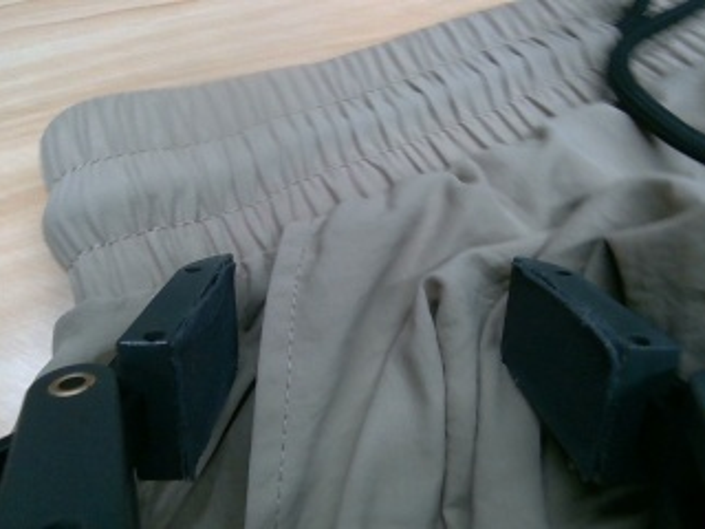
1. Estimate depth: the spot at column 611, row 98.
Approximately 162 millimeters.
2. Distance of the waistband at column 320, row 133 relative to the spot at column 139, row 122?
Approximately 47 millimeters.
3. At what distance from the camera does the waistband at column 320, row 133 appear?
Approximately 129 millimeters.
